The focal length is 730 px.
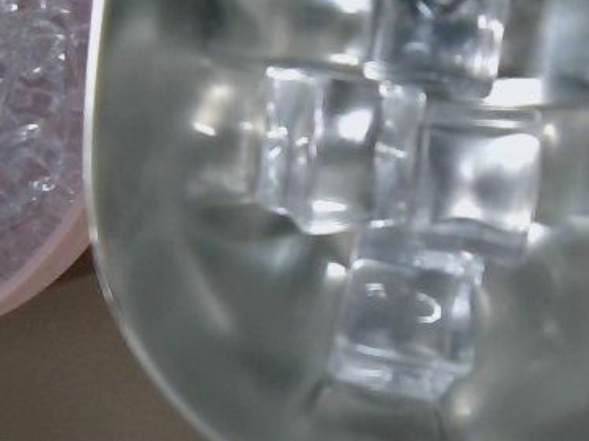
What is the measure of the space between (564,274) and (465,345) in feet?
0.06

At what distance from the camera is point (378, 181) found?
0.11m

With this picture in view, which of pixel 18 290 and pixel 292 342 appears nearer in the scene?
pixel 292 342

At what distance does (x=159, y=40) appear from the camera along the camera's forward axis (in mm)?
112

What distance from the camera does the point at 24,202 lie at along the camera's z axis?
10.61 inches

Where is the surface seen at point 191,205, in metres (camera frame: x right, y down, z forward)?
(-0.016, -0.002, 0.116)

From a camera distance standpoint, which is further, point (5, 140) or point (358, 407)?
point (5, 140)

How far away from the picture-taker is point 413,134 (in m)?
0.11

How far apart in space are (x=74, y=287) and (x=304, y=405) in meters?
0.25

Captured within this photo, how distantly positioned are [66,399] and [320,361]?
247mm

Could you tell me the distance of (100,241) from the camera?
0.10 metres

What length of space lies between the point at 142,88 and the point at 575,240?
68 millimetres

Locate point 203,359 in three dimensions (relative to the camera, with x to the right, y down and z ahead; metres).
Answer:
(-0.013, 0.020, 0.107)

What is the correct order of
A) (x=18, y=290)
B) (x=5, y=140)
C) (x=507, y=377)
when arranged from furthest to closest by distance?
(x=5, y=140)
(x=18, y=290)
(x=507, y=377)

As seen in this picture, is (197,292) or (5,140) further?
(5,140)

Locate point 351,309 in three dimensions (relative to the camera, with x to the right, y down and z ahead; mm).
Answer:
(9, 13, 109)

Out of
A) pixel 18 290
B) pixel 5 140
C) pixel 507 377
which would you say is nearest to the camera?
pixel 507 377

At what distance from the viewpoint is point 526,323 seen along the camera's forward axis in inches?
4.14

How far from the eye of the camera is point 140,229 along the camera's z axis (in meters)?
0.11

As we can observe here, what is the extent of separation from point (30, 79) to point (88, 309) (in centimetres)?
10.4

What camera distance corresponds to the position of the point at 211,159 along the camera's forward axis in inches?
4.64

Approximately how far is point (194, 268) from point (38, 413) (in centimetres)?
24.5

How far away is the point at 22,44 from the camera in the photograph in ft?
0.94
